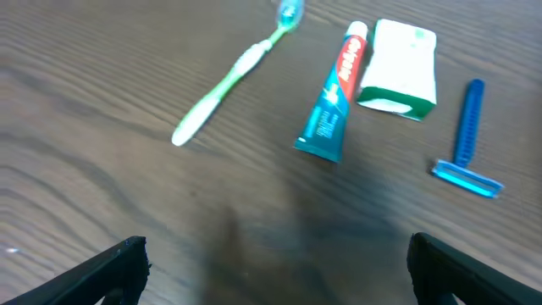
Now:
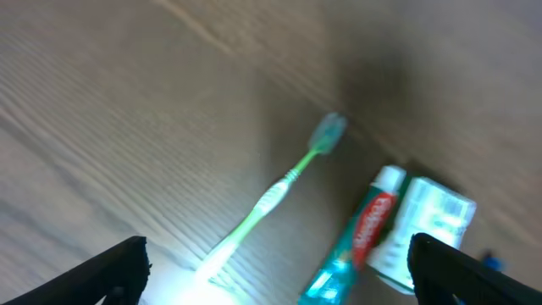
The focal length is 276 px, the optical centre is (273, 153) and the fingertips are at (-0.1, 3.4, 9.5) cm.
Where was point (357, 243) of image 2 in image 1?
[343, 76]
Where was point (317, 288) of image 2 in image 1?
[312, 126]
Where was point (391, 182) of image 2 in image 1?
[360, 30]
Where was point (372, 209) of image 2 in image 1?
[349, 47]
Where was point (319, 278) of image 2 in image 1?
[313, 115]
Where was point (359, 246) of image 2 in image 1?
[345, 79]
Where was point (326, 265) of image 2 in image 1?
[318, 101]
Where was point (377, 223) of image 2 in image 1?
[356, 59]
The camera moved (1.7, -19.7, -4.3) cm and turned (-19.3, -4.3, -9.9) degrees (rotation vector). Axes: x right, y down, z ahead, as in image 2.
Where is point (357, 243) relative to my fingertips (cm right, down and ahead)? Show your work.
Match in image 1: (343, 76)
Lens distortion: small
Corrected for the turn = (343, 76) rotated by (19.3, 4.3, 9.9) degrees = (403, -24)
Parallax in y = -24 − 243 = -267 px
Pixels from centre = -24 − 153 = -177 px
Depth = (focal length × move down − pixels from centre × move ahead) ÷ parallax = (276 × (-19.7) − (-177) × (-4.3)) ÷ (-267) = (-5437.2 − 761.1) ÷ (-267) = -6198.3 ÷ (-267) = 23.2 cm
Right of the camera ≈ 7.2 cm
Down from the camera ≈ 7.7 cm
From the fingertips = (right, down, depth) − fingertips = (7.2, 7.7, 23.2) − (-0.1, 3.4, 9.5) = (7.3, 4.3, 13.7) cm
Between the fingers? no
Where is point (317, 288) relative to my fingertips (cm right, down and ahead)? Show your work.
Match in image 1: (312, 126)
Lens distortion: small
Corrected for the turn = (312, 126) rotated by (19.3, 4.3, 9.9) degrees = (351, 34)
Parallax in y = 34 − 288 = -254 px
Pixels from centre = 34 − 153 = -119 px
Depth = (focal length × move down − pixels from centre × move ahead) ÷ parallax = (276 × (-19.7) − (-119) × (-4.3)) ÷ (-254) = (-5437.2 − 511.7) ÷ (-254) = -5948.9 ÷ (-254) = 23.4 cm
Right of the camera ≈ 3.8 cm
Down from the camera ≈ 11.6 cm
From the fingertips = (right, down, depth) − fingertips = (3.8, 11.6, 23.4) − (-0.1, 3.4, 9.5) = (3.9, 8.2, 13.9) cm
Between the fingers? no
